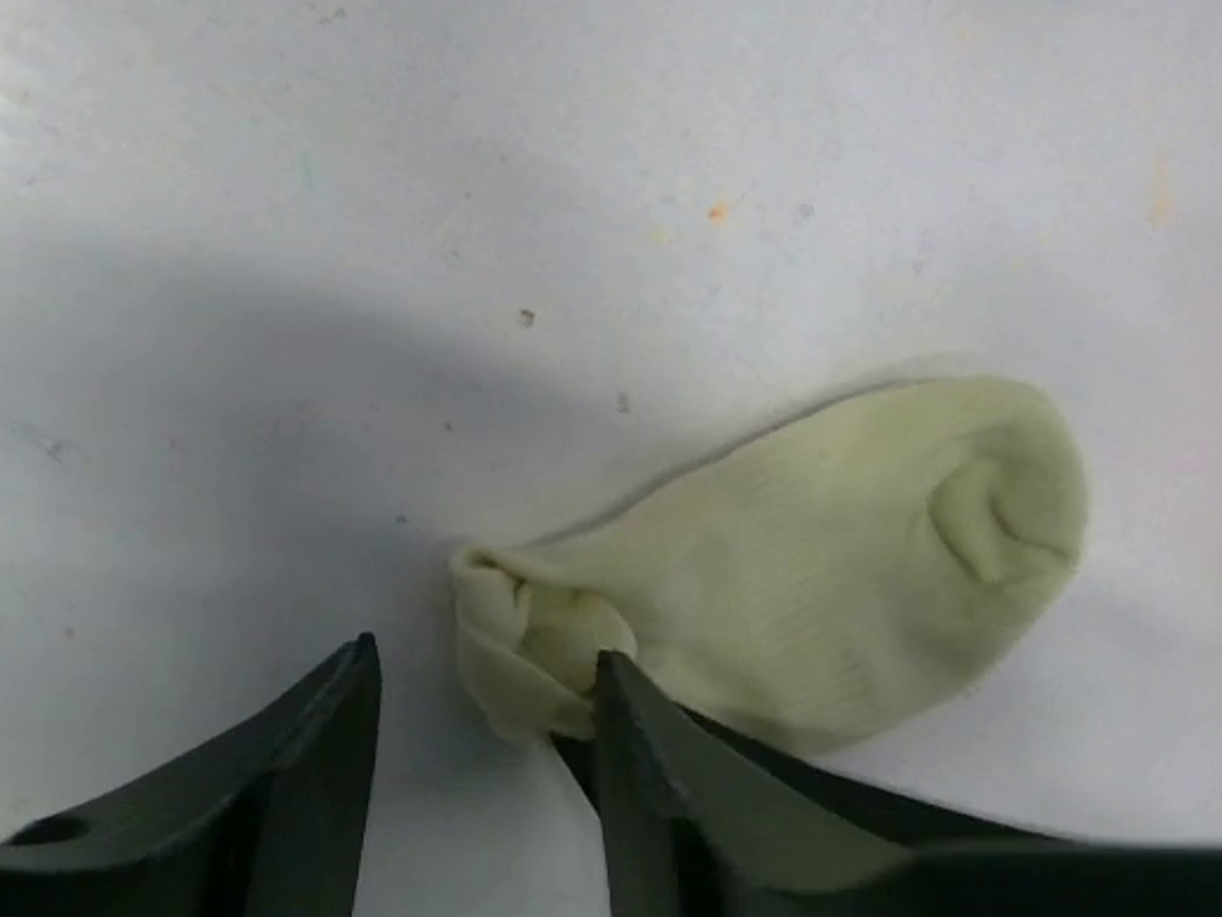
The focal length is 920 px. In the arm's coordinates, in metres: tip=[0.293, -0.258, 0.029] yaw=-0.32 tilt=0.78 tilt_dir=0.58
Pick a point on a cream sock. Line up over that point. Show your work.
Cream sock: at (819, 585)
Where the gripper would land: (433, 627)
Offset right in the picture ≈ 0.087 m
Offset up in the picture ≈ -0.003 m
Picture right, in the arm's axes = (cos(yaw), sin(yaw)) = (cos(-0.32), sin(-0.32)) = (0.949, -0.315)
Picture up, in the arm's axes = (-sin(yaw), cos(yaw)) = (0.315, 0.949)
Move = offset right × picture right + offset up × picture up = 0.087 × (0.949, -0.315) + (-0.003) × (0.315, 0.949) = (0.082, -0.030) m
New position = tip + move = (0.293, -0.258) + (0.082, -0.030) = (0.375, -0.288) m
Length of the move = √(0.082² + (-0.030)²) = 0.087 m
Lined up before the move (within 0.02 m)? 0.087 ≥ 0.02, so no
